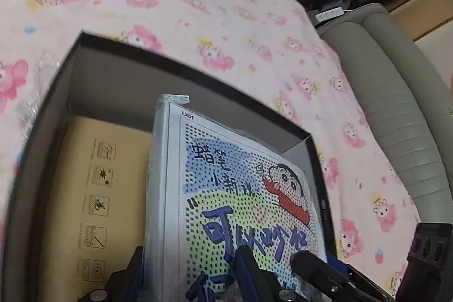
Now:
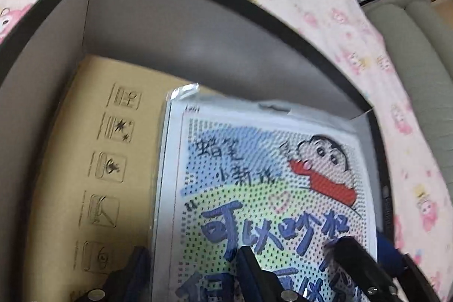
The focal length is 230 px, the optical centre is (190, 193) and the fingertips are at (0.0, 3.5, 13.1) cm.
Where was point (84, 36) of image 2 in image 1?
[69, 100]
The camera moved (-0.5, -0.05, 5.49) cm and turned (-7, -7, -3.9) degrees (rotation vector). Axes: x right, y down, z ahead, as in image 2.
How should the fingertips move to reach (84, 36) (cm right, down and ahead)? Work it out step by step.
Same point in image 1: (69, 100)
Lens distortion: too large to triangulate
Depth by eye ≈ 13.6 cm
Right of the camera ≈ -8.3 cm
Down from the camera ≈ -12.4 cm
Offset = (right, down, depth) − fingertips = (-8.3, -12.4, 13.6) − (0.0, 3.5, 13.1) = (-8.3, -15.9, 0.5) cm
Between the fingers? no
